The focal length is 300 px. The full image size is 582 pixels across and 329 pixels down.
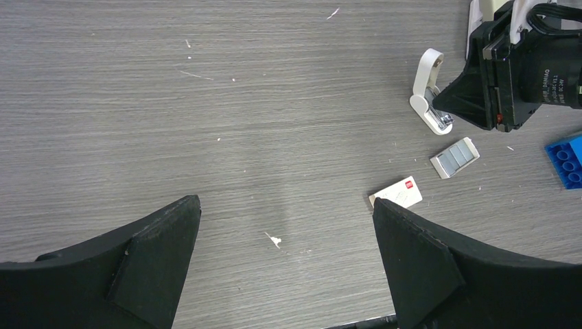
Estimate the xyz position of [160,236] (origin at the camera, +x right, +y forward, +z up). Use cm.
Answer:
(-4.6, 10.3, -2.5)

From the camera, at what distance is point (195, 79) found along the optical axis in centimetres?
33.6

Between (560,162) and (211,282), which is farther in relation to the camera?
(560,162)

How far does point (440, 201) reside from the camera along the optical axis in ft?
1.19

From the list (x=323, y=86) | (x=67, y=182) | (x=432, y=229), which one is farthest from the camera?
(x=323, y=86)

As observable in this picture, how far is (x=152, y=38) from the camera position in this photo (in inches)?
13.16

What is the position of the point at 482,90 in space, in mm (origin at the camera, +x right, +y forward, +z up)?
(182, 278, 71)

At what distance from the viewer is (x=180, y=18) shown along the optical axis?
0.34 meters

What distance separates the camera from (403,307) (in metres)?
0.11

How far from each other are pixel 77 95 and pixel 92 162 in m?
0.07

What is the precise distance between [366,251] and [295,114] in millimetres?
179

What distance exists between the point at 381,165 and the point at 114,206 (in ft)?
0.98

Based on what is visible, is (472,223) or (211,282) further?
(472,223)

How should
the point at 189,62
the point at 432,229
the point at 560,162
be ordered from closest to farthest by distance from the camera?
the point at 432,229 → the point at 189,62 → the point at 560,162

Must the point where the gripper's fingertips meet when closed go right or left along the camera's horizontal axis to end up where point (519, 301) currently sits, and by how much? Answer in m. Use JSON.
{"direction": "right", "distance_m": 0.047}

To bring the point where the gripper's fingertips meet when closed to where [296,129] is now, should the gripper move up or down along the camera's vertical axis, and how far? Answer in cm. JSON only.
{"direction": "up", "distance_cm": 6.0}

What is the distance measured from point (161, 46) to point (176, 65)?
0.03 metres

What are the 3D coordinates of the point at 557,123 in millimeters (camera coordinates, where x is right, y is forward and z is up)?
(377, 414, 59)

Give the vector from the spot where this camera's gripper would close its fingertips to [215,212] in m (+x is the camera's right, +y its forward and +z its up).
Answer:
(-0.078, 0.167, -0.033)

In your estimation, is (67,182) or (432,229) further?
(67,182)

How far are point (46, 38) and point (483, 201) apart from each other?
1.783 ft

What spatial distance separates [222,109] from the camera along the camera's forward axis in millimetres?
335

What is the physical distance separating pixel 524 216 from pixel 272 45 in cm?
38.9

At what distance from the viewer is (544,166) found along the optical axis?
1.311ft

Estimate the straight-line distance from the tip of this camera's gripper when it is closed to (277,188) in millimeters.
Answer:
183

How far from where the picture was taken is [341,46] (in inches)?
14.74

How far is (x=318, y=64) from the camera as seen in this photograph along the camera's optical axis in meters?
0.36
